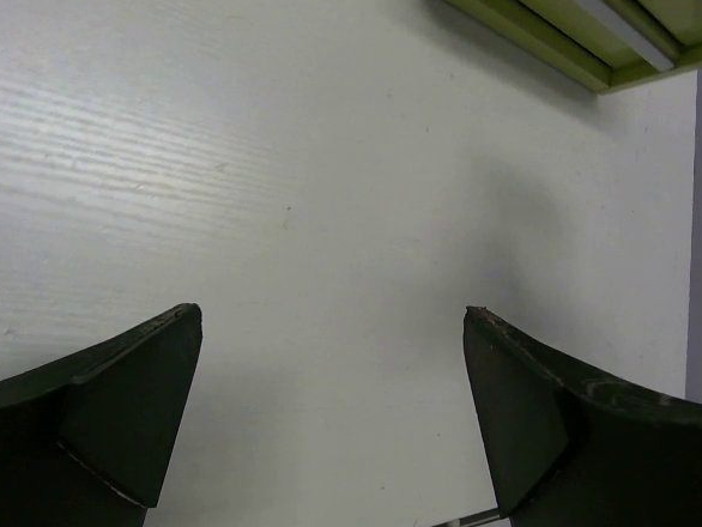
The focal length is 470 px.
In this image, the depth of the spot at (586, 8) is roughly 35 centimetres.
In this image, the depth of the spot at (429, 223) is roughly 35 centimetres.
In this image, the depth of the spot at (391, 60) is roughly 32 centimetres.
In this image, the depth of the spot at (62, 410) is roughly 8 centimetres.
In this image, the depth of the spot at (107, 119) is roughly 22 centimetres.
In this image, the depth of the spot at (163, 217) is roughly 23 centimetres.
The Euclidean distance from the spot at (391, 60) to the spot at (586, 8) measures 16 centimetres.
